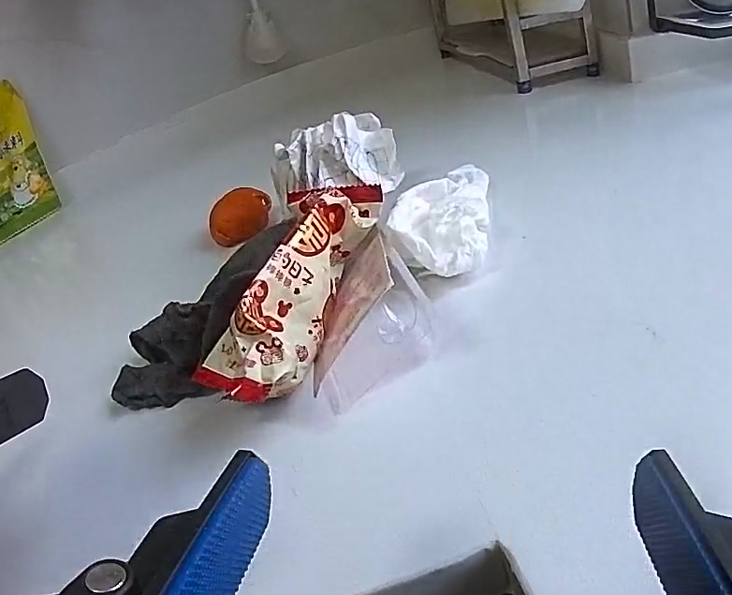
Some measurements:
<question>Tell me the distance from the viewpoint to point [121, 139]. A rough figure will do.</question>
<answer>62cm</answer>
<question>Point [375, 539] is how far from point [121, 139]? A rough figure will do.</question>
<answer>60cm</answer>
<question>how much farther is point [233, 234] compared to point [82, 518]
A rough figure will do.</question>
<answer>15cm</answer>
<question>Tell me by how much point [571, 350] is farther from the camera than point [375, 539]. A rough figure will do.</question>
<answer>4cm</answer>
